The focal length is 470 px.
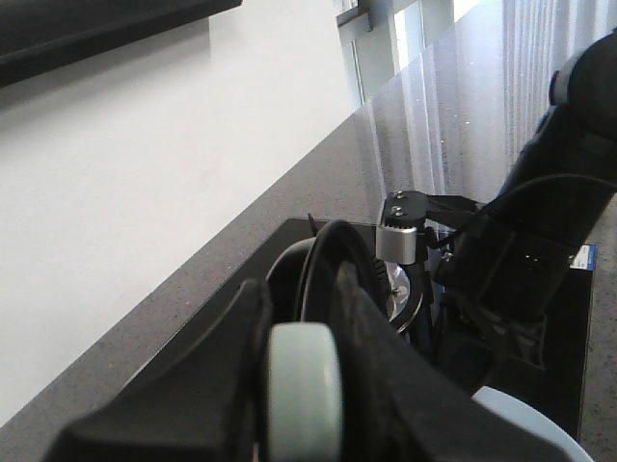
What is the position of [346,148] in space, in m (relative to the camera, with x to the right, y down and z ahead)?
(0.076, -0.124, 0.960)

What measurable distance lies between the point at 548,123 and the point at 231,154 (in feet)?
1.795

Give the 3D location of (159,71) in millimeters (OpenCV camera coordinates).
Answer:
(-193, -178, 614)

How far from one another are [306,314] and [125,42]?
48.7cm

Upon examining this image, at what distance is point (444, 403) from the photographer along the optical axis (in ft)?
0.231

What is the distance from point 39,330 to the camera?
0.510 m

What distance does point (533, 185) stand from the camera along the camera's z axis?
0.888ft

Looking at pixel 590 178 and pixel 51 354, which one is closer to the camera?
pixel 590 178

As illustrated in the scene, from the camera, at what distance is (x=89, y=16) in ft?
1.546

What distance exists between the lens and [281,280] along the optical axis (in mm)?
144

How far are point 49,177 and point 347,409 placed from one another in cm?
50.7

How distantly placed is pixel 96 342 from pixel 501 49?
121.4 cm

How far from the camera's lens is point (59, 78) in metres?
0.501

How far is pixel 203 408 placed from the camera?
63 millimetres

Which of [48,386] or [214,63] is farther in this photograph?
[214,63]

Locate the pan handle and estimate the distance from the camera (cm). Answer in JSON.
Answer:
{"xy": [304, 423], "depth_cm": 8.0}

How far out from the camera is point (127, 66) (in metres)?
0.573
